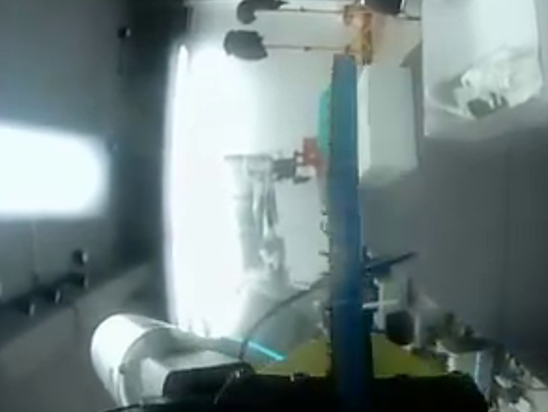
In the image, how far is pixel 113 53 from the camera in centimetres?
415.6

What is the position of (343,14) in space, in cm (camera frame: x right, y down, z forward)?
(76.7, -234.4, 437.6)

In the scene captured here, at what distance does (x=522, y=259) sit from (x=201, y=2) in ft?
16.627

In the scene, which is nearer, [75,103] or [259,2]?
[75,103]

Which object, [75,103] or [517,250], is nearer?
[517,250]

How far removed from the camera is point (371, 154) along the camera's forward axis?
41.95 inches

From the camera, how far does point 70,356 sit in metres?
3.200

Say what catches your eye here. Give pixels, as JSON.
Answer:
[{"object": "insole", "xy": [343, 205]}]

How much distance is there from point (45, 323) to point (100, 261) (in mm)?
1616

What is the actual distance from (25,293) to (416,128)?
3320mm

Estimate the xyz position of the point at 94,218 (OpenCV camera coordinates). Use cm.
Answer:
(-206.7, 15.4, 418.6)

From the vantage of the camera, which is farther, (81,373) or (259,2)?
(259,2)

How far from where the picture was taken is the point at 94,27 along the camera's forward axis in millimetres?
3618

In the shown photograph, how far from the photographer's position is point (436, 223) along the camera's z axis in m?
0.888

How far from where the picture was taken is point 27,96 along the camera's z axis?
277.4 centimetres

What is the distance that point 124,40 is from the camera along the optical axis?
4352 mm

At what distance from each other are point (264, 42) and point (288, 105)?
87.2 centimetres

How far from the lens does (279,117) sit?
4480 millimetres
